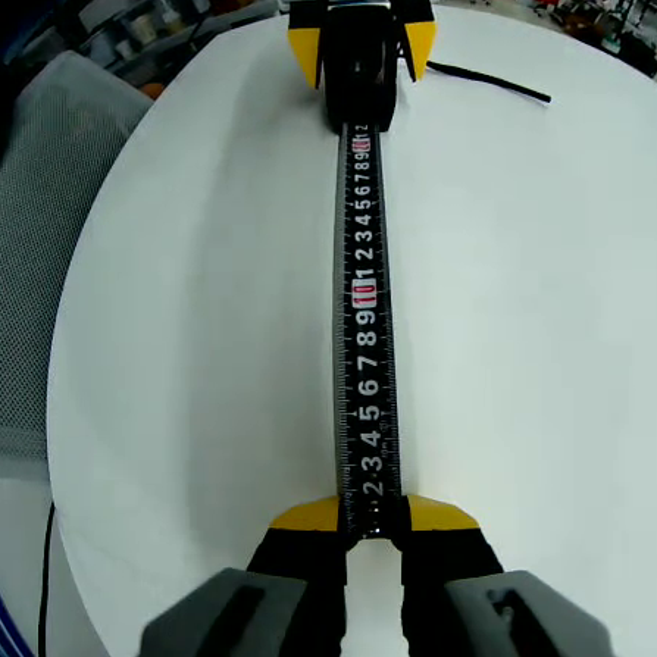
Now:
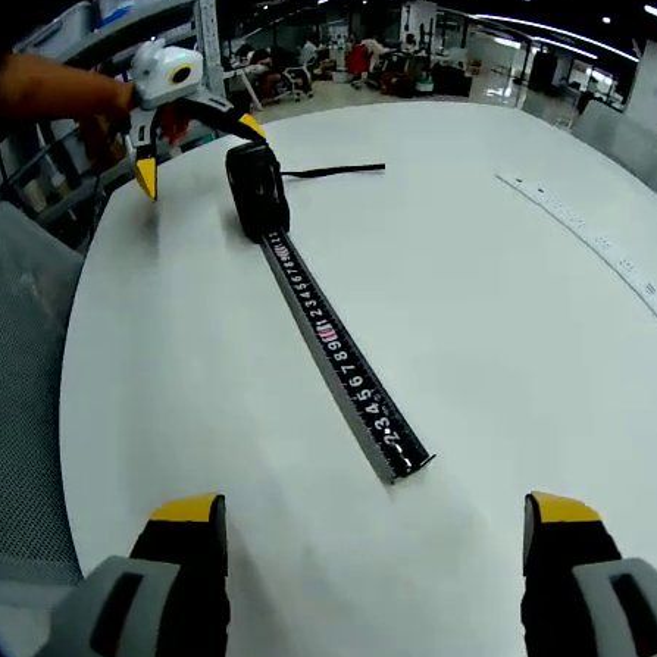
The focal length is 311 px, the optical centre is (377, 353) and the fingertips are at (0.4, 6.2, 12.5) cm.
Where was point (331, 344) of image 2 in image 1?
[362, 314]
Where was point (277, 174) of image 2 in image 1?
[390, 54]
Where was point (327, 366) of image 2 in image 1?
[339, 338]
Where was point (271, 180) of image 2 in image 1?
[379, 57]
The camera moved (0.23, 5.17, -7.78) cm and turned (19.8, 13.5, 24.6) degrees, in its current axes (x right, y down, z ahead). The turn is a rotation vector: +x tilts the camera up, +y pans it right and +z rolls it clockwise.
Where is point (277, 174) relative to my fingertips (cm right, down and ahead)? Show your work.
Same point in image 1: (390, 54)
Lens distortion: too large to triangulate
Depth: about 23.5 cm
Right of the camera: about -9.0 cm
Down from the camera: about -16.1 cm
Offset = (right, down, depth) - fingertips = (-9.0, -16.1, 23.5) - (0.4, 6.2, 12.5) = (-9.4, -22.3, 11.0) cm
Is that point where the fingertips would close? no
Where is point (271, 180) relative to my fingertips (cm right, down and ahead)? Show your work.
Same point in image 1: (379, 57)
Lens distortion: too large to triangulate
Depth: about 23.3 cm
Right of the camera: about -9.4 cm
Down from the camera: about -15.4 cm
Offset = (right, down, depth) - fingertips = (-9.4, -15.4, 23.3) - (0.4, 6.2, 12.5) = (-9.8, -21.6, 10.8) cm
Is that point where the fingertips would close? no
